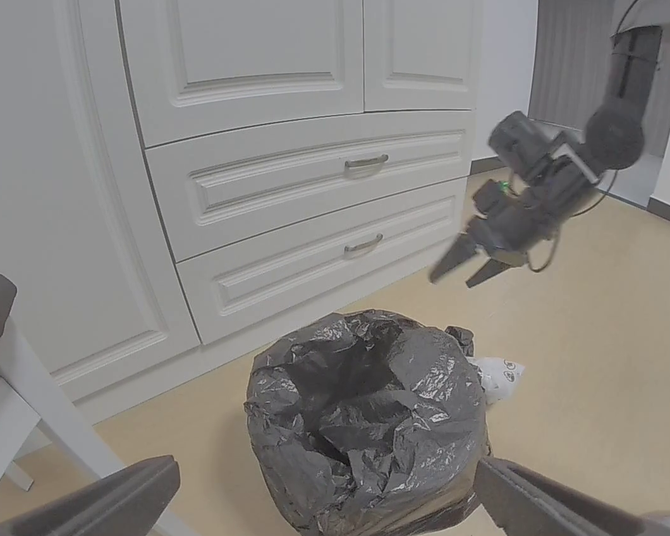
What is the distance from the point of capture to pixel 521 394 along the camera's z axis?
1.828ft

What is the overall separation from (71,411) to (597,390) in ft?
2.757

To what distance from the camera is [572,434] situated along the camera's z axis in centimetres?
46.7

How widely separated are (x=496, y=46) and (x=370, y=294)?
174.2cm

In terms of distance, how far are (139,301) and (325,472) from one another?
41.4 cm

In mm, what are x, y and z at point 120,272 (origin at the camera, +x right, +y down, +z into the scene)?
(-326, 1, 441)

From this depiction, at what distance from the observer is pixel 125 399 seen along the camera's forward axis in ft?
1.722

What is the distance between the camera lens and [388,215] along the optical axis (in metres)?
0.759

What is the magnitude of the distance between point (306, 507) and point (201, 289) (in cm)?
41.7

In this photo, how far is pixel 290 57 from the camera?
18.61 inches

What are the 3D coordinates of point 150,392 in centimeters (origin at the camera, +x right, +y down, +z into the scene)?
(-36.4, 23.9, 55.7)

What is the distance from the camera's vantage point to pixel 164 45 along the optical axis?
1.178 ft

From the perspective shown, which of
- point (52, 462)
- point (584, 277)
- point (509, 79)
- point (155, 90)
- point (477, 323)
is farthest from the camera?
point (509, 79)

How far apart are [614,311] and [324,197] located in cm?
87.5

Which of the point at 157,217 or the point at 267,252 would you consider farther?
the point at 267,252

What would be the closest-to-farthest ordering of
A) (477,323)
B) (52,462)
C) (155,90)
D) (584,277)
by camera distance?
(155,90) < (52,462) < (477,323) < (584,277)

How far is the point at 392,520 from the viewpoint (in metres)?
0.220

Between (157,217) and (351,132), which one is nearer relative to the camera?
(157,217)

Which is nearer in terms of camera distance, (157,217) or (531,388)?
(157,217)

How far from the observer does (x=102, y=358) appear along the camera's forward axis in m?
0.467

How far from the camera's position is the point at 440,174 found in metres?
0.814

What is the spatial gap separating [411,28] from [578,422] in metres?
0.830

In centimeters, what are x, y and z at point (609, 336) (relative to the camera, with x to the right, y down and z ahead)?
(70.9, 15.9, 68.2)
